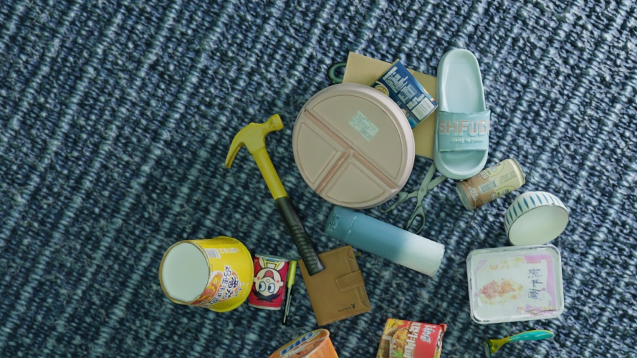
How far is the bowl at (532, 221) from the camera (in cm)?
120.4
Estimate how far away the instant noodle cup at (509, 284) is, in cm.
122.1
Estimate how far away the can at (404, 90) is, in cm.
116.8
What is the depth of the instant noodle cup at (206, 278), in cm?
114.8
